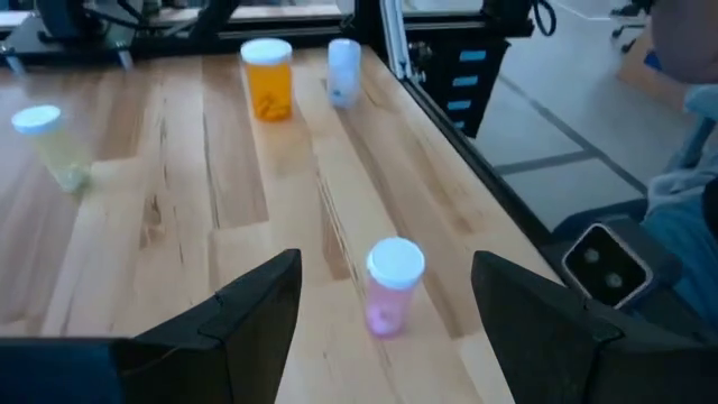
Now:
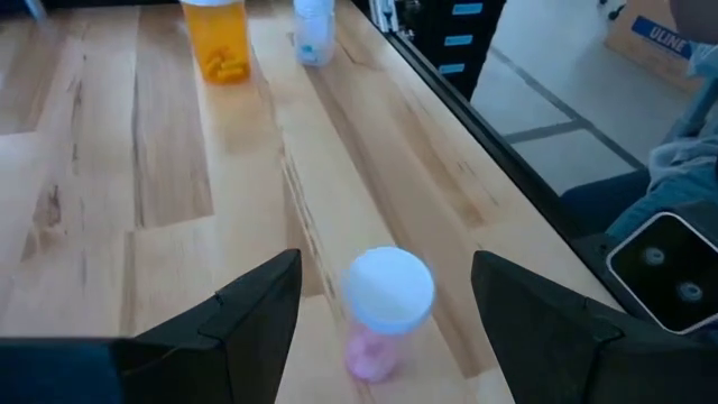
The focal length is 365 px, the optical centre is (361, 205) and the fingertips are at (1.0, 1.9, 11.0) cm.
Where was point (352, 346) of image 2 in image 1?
[370, 311]
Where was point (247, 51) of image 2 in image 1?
[290, 95]
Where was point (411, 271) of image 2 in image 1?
[410, 252]
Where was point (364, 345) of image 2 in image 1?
[378, 310]
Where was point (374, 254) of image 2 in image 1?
[386, 241]
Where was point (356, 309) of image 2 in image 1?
[372, 285]
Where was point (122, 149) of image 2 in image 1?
[199, 170]
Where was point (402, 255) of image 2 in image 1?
[405, 245]
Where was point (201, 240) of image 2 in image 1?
[261, 238]
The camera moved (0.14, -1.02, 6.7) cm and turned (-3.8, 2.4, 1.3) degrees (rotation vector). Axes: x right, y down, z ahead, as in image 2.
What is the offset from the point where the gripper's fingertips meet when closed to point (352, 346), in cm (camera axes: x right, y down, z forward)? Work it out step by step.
Match in image 1: (370, 311)
Lens distortion: small
Without the rotation = (370, 311) rotated by (3.8, -2.4, -1.3) degrees = (357, 285)
Shift in y = 285 − 346 = -61 px
Pixels from centre = 285 − 205 = 80 px
Depth = (focal length × move down − pixels from centre × move ahead) / shift = (365 × (-1.02) − 80 × 6.7) / (-61) = (-372.3 − 536) / (-61) = -908.3 / (-61) = 14.9 cm
Right of the camera = (x − centre x) × depth / focal length = (352 − 361) × 14.9 / 365 = -0.4 cm
Down from the camera = (y − centre y) × depth / focal length = (346 − 205) × 14.9 / 365 = 5.8 cm
Offset = (right, down, depth) − fingertips = (-0.4, 5.8, 14.9) − (1.0, 1.9, 11.0) = (-1.4, 3.9, 3.9) cm
Between the fingers? no
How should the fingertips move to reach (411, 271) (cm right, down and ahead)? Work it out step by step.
Match in image 1: (410, 252)
Lens distortion: small
Without the rotation = (410, 252) rotated by (3.8, -2.4, -1.3) degrees = (395, 226)
Shift in y = 226 − 271 = -45 px
Pixels from centre = 226 − 205 = 21 px
Depth = (focal length × move down − pixels from centre × move ahead) / shift = (365 × (-1.02) − 21 × 6.7) / (-45) = (-372.3 − 140.7) / (-45) = -513 / (-45) = 11.4 cm
Right of the camera = (x − centre x) × depth / focal length = (411 − 361) × 11.4 / 365 = 1.6 cm
Down from the camera = (y − centre y) × depth / focal length = (271 − 205) × 11.4 / 365 = 2.1 cm
Offset = (right, down, depth) − fingertips = (1.6, 2.1, 11.4) − (1.0, 1.9, 11.0) = (0.6, 0.2, 0.4) cm
Between the fingers? yes
